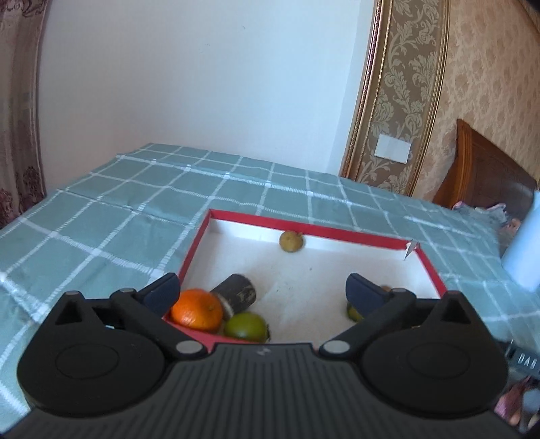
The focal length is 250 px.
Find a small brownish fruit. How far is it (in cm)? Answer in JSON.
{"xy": [291, 240], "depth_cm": 31.7}
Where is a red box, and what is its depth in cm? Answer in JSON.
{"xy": [423, 261], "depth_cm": 31.3}
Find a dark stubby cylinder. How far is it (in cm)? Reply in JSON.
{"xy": [236, 292], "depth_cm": 21.0}
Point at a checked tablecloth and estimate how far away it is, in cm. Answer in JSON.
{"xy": [101, 209], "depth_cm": 33.3}
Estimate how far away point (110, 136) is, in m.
0.756
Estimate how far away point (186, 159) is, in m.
0.588
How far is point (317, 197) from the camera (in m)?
0.522
